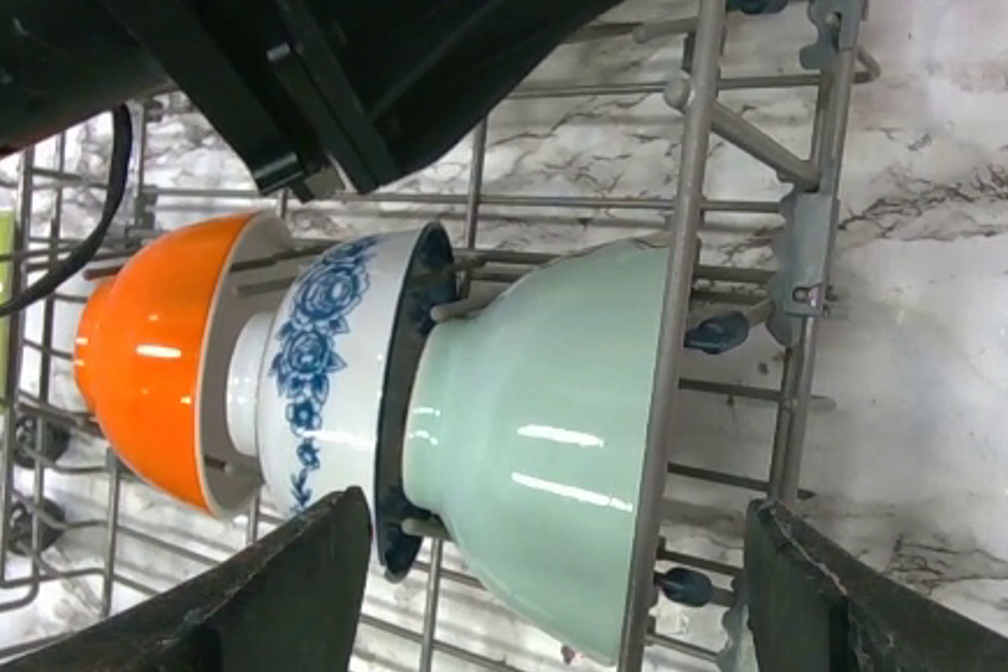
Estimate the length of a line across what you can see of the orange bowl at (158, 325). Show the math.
True size ~ 9.2 cm
Opposite edges: (157, 486), (192, 226)
Size in the image = sqrt((192 - 157)**2 + (486 - 226)**2) = 262 px
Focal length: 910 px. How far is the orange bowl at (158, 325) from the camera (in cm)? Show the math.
Distance = focal length * true size / size in the image = 910 * 9.2 / 262 = 32.0 cm
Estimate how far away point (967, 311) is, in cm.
28.8
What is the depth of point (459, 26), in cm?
18.2
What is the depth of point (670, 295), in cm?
16.7
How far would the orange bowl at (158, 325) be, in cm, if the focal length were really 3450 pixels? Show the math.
Distance = focal length * true size / size in the image = 3450 * 9.2 / 262 = 121.1 cm
